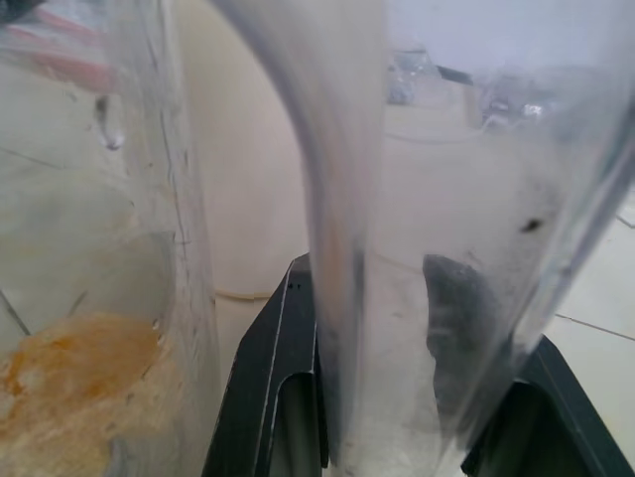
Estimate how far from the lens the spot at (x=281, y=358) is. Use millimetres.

Looks like 63 mm.

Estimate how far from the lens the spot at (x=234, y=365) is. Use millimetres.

Looks like 61 mm.

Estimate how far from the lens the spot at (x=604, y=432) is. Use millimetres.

Looks like 61 mm.

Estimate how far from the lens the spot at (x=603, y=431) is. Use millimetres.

Looks like 61 mm.

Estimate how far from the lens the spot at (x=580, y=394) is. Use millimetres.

Looks like 66 mm.

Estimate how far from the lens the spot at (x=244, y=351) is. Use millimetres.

Looks like 63 mm.

